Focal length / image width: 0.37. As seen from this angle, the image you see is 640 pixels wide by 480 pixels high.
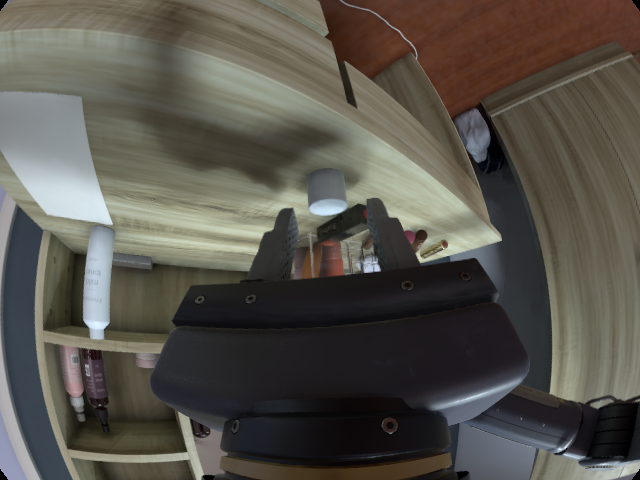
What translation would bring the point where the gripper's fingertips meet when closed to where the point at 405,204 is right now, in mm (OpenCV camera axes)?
(77, -18, 59)

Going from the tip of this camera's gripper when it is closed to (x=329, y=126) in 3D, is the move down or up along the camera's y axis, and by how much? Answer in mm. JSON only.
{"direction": "up", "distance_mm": 43}

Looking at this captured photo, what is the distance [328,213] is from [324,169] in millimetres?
32

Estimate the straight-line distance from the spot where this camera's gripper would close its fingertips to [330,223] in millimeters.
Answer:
83

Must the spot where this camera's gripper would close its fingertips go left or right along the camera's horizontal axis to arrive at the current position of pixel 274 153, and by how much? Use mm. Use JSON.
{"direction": "left", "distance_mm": 35}

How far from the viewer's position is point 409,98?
659mm

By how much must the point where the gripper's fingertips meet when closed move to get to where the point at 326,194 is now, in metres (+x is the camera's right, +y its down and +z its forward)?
(-0.004, -0.012, -0.014)

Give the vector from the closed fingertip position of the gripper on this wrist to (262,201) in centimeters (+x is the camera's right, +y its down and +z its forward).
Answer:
(-5.6, -1.5, 3.2)

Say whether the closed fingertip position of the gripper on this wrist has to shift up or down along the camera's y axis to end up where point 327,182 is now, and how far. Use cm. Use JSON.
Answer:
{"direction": "up", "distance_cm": 2.0}

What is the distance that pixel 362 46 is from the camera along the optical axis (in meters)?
0.648

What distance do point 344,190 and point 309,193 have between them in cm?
2.4

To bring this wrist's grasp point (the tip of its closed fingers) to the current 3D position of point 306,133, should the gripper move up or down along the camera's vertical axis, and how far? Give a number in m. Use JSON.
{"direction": "up", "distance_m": 0.041}

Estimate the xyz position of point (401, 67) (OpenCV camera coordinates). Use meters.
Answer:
(0.305, -0.645, 0.686)

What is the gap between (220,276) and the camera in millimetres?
470

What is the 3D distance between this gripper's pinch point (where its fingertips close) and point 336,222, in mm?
75

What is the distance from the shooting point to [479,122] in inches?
34.13

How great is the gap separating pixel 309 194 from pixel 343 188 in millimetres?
23

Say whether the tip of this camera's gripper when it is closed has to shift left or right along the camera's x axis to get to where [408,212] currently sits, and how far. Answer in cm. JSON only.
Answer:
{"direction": "right", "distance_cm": 8.8}

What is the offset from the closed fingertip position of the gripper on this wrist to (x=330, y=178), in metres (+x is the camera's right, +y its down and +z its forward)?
(-0.001, -0.023, -0.010)

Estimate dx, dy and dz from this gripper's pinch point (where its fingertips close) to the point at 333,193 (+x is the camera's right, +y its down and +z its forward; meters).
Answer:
(0.001, -0.013, -0.013)
